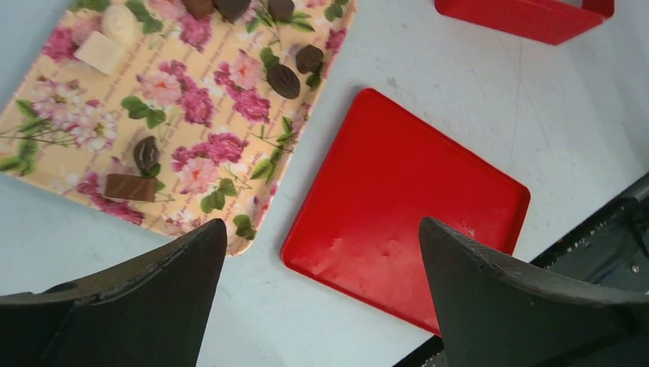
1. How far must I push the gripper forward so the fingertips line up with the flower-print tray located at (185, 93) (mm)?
170 mm
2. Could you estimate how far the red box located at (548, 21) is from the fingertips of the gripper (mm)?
410 mm
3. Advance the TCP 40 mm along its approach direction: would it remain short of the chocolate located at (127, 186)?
yes
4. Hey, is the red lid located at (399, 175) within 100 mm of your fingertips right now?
no
